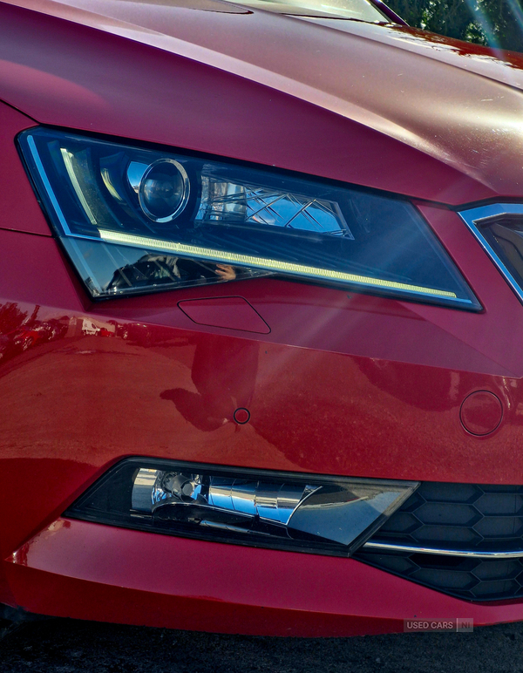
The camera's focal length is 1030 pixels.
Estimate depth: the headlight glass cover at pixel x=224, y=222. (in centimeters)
Looks like 132.5 cm.
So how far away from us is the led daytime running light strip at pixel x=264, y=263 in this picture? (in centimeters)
About 130.3 cm.
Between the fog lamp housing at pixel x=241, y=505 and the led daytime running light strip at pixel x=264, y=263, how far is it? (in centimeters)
I get 31.6 cm.
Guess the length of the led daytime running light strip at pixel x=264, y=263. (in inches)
Roughly 18.0 in at its longest.
